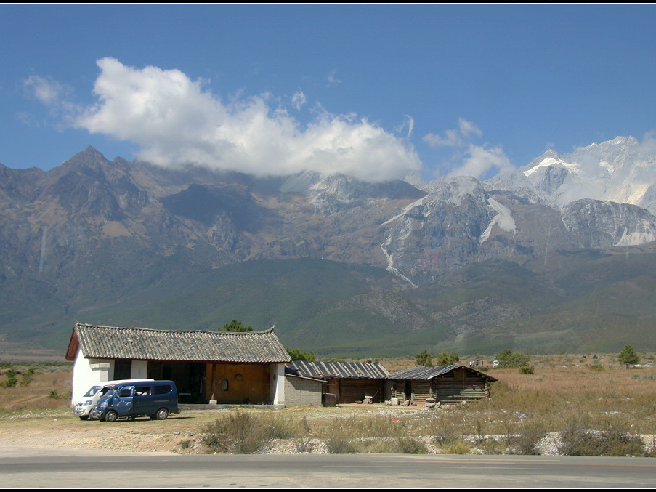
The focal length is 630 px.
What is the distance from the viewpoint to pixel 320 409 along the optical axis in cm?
3973

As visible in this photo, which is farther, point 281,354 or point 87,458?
point 281,354

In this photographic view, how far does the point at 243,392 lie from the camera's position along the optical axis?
1663 inches

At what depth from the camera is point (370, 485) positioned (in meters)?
12.5

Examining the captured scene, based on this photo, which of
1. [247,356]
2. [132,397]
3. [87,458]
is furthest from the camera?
[247,356]

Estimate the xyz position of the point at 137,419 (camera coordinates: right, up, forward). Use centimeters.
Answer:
(-916, -836, 3023)

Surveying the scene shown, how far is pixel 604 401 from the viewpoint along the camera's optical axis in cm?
3352

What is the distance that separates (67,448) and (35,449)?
3.07 feet

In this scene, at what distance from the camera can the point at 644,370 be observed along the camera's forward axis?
6643 centimetres

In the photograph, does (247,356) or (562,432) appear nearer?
(562,432)

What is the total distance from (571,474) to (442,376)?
93.9 ft

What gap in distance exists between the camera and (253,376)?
140ft

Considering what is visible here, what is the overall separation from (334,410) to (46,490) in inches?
1080

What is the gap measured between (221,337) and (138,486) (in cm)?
3107

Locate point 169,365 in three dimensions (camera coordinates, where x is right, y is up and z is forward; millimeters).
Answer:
(-10473, -7885, 41518)

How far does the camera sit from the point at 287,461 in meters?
16.4

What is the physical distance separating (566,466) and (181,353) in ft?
91.4

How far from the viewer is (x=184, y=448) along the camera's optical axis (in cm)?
1925

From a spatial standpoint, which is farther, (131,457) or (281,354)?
(281,354)

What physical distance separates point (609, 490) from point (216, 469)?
853cm

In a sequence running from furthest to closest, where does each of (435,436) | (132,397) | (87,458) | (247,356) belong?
(247,356)
(132,397)
(435,436)
(87,458)

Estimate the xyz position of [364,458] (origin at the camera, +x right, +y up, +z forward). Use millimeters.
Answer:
(982, -5754, 16894)

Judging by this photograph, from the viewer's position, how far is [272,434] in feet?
68.3
